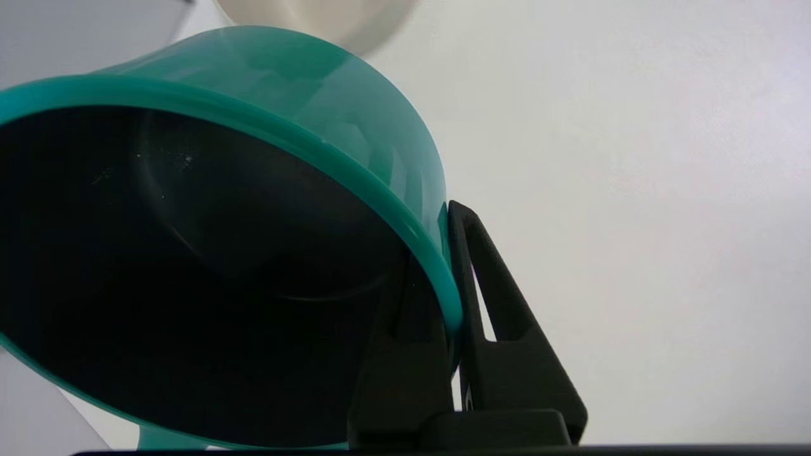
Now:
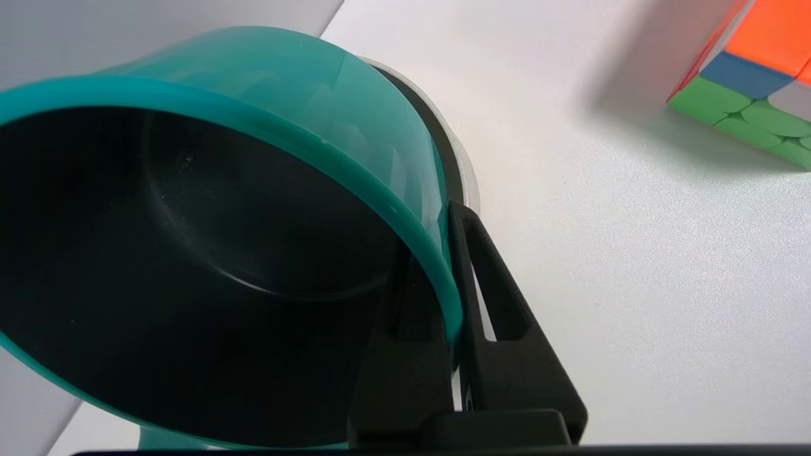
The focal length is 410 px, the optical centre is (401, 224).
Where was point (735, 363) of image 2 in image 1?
[622, 103]
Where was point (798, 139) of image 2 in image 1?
out of view
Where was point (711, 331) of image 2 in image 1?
[608, 79]
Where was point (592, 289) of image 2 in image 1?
[521, 51]
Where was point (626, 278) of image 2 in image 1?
[549, 40]
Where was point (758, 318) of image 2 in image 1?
[643, 64]
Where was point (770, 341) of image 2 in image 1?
[648, 82]
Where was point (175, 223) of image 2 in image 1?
moved
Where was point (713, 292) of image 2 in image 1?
[613, 46]
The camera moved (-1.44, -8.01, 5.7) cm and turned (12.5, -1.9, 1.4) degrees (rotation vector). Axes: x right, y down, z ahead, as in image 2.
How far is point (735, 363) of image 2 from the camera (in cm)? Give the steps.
In image 1: (622, 103)
Lens distortion: small
Corrected for the turn = (622, 103) rotated by (-12.5, 1.9, -1.4) degrees = (629, 189)
Parallax in y = 189 - 363 = -174 px
Pixels from centre = 189 - 224 = -35 px
Depth = (focal length * move down - pixels from centre * move ahead) / parallax = (410 * (-8.01) - (-35) * 5.7) / (-174) = (-3284.1 - (-199.5)) / (-174) = -3084.6 / (-174) = 17.7 cm
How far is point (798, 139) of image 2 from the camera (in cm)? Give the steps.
In image 1: out of view, so can't triangulate
Estimated depth ≈ 13.8 cm
